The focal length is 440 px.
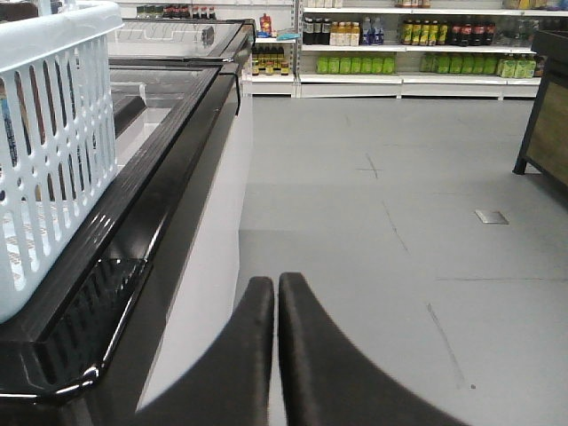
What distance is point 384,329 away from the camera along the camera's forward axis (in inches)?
53.13

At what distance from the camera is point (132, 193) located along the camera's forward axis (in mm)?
391

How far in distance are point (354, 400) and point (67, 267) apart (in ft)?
0.871

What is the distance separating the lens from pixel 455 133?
2895mm

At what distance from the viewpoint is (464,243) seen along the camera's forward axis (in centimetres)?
176.6

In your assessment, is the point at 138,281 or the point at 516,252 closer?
the point at 138,281

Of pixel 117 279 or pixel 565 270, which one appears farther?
pixel 565 270

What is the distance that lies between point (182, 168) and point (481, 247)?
1608 mm

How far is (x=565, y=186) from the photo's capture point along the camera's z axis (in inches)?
78.60

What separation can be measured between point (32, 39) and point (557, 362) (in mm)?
1479

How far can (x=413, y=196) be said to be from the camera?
2118mm

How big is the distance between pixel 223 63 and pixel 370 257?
101.3 cm

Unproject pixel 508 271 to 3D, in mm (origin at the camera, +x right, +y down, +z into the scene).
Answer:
(857, 285, 1611)

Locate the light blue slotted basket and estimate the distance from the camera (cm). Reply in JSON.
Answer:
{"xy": [54, 133], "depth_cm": 28.3}

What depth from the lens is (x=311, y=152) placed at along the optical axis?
8.538 feet

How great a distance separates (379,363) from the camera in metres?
1.240

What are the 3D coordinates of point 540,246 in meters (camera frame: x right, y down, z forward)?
(1.063, 0.211, 1.754)

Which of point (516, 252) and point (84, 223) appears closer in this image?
point (84, 223)
